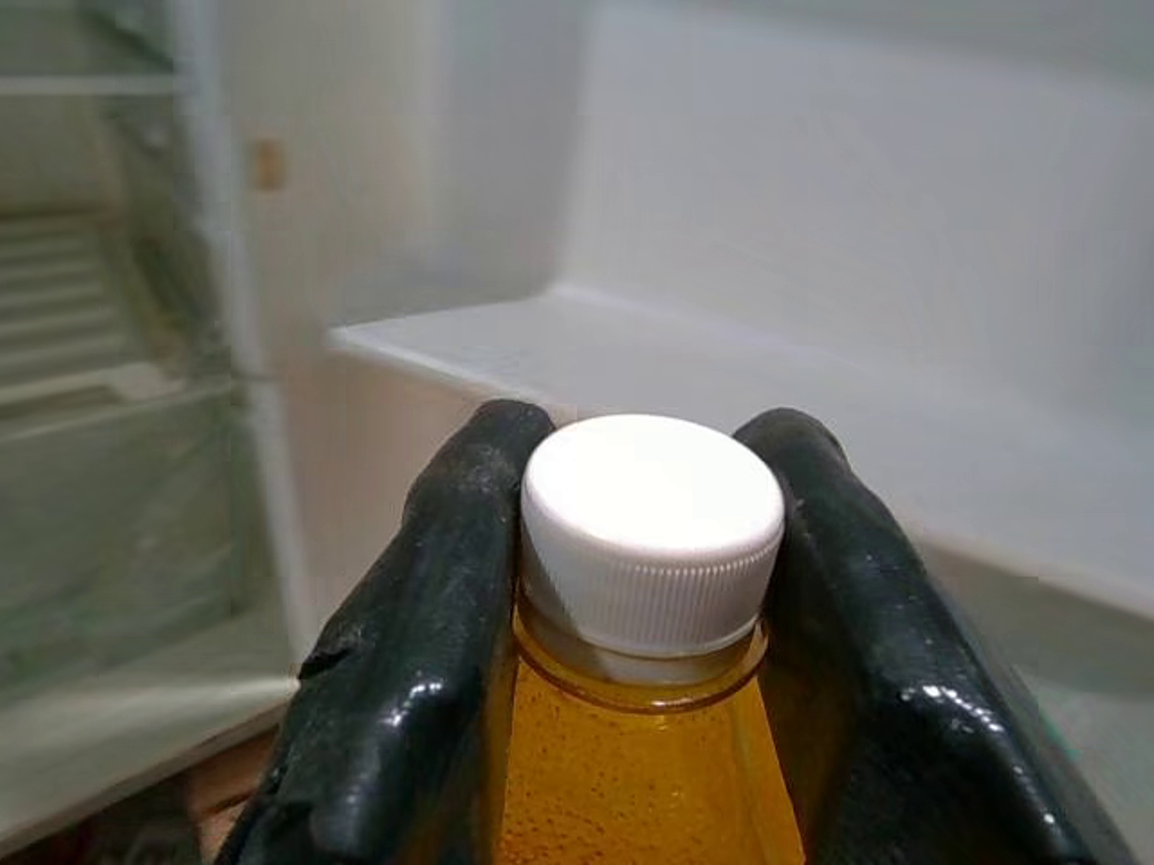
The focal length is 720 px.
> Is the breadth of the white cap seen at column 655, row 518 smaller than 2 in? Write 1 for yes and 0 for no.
1
